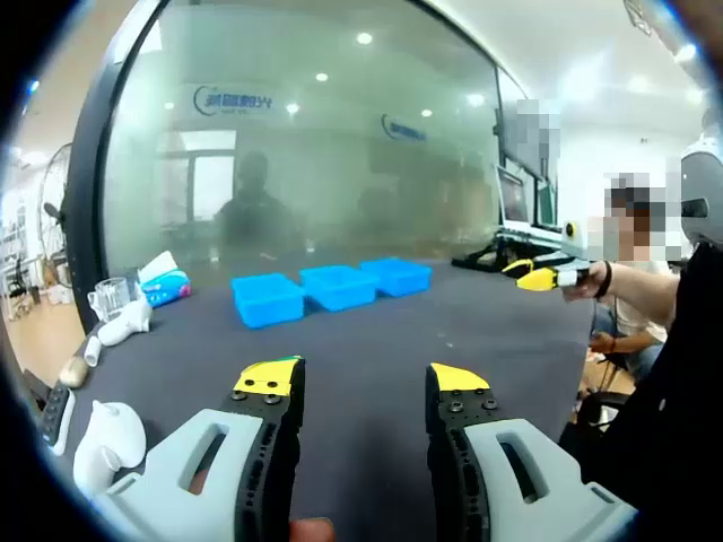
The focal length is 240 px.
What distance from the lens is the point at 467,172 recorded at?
3.613 feet

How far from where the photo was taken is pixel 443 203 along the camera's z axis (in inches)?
40.36

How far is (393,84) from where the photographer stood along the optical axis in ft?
2.492

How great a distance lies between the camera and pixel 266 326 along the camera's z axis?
1.226ft

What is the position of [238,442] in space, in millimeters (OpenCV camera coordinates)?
(-38, 52, 47)

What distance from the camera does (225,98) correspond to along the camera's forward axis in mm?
460

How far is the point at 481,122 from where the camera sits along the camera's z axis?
3.717ft

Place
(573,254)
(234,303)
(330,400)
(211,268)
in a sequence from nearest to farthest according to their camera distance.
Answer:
1. (330,400)
2. (573,254)
3. (234,303)
4. (211,268)

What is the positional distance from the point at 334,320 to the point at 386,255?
0.507m

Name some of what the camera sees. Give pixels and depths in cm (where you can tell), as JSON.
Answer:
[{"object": "remote", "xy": [59, 407]}, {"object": "dark table", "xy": [374, 340], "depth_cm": 34.9}, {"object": "glass cup", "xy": [110, 296]}, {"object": "tissue pack", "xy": [165, 280], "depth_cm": 39.9}]

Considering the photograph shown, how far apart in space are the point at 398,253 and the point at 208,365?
770mm

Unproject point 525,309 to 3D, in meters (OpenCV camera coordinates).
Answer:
(0.339, 0.101, 0.432)

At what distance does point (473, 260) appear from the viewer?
804 millimetres

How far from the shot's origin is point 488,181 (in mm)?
1246

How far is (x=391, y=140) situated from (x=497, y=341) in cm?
76.2

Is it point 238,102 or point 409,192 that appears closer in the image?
point 238,102

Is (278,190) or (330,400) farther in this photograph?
(278,190)

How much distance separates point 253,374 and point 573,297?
44.7cm
